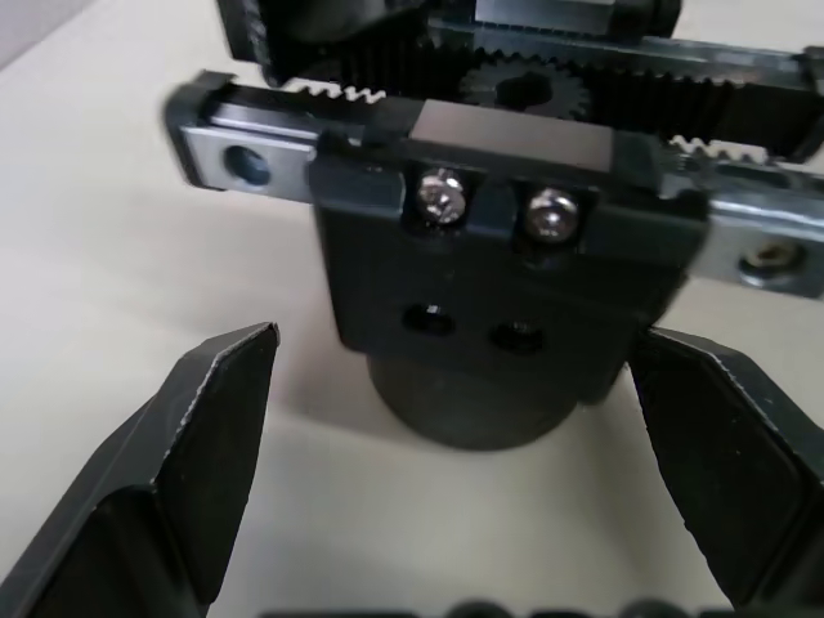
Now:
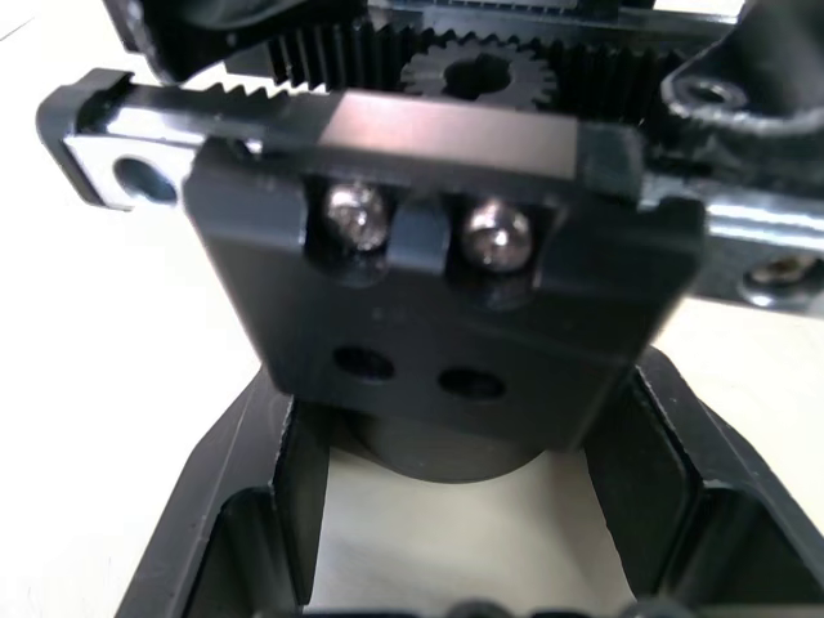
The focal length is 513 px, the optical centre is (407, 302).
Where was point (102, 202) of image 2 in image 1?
[201, 184]
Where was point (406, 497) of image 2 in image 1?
[428, 456]
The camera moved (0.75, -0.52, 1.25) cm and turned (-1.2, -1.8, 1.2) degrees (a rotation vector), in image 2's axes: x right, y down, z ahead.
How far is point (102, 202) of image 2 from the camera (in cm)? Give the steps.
Same point in image 1: (201, 184)
Lens distortion: small
With the camera's turn undone = (201, 184) rotated by (1.2, 1.8, -1.2) degrees = (216, 178)
Disparity in x = 216 - 102 = 114 px
Pixels from centre = 216 - 407 = -191 px
Depth = (focal length * move right - pixels from centre * move ahead) / disparity = (513 * 0.75 - (-191) * 1.25) / 114 = (384.75 - (-238.75)) / 114 = 623.5 / 114 = 5.5 cm
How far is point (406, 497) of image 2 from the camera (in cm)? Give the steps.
Same point in image 1: (428, 456)
Lens distortion: small
With the camera's turn undone = (428, 456) rotated by (1.2, 1.8, -1.2) degrees = (447, 444)
Disparity in y = 444 - 497 = -53 px
Pixels from centre = 444 - 302 = 142 px
Depth = (focal length * move down - pixels from centre * move ahead) / disparity = (513 * (-0.52) - 142 * 1.25) / (-53) = (-266.76 - 177.5) / (-53) = -444.26 / (-53) = 8.4 cm
